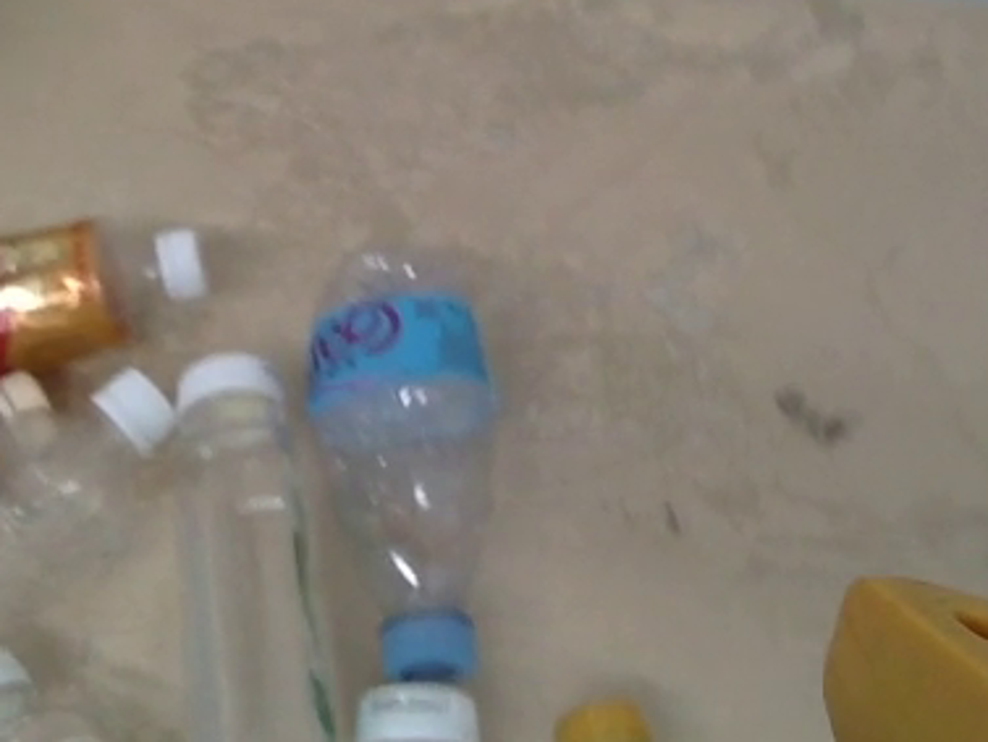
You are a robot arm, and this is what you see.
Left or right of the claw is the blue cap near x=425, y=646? right
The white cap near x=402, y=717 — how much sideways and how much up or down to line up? right 1cm, then down 20cm
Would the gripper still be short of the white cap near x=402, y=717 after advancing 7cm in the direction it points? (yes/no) yes
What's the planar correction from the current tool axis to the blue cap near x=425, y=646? right 1cm, then down 19cm
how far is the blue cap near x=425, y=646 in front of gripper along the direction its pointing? 17cm
